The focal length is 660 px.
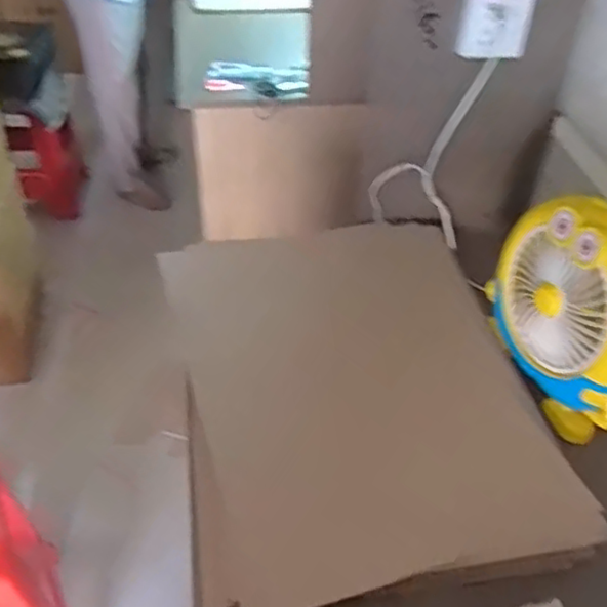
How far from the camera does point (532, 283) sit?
838 millimetres

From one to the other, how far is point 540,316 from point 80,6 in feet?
6.003

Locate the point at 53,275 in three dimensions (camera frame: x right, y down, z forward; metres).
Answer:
(-0.825, -0.092, 2.217)

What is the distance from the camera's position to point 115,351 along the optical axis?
186.6 centimetres

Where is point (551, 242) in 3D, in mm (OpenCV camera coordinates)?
(298, -73, 793)

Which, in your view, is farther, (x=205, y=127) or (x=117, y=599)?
(x=205, y=127)

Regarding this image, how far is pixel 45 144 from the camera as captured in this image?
2.276 m

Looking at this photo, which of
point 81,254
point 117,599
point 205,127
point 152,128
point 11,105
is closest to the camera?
point 117,599

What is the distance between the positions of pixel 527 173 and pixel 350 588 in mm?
731

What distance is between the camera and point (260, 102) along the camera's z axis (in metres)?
1.584

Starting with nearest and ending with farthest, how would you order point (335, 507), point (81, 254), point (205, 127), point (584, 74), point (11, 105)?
point (335, 507), point (584, 74), point (205, 127), point (11, 105), point (81, 254)

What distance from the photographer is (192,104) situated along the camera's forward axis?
1579 mm

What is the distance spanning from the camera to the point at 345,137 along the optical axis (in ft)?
5.122

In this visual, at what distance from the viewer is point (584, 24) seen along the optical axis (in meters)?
0.941

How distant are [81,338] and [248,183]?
68.1cm

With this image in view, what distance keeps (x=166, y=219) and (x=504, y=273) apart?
1.755 meters

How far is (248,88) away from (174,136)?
1.147 meters

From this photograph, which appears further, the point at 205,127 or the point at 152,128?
the point at 152,128

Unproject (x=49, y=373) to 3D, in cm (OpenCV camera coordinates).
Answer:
(-70.1, 19.5, 184.4)

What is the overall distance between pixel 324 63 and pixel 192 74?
362 millimetres

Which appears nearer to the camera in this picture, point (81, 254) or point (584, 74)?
point (584, 74)

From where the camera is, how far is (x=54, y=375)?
184.1 cm

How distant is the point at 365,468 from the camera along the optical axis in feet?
2.262
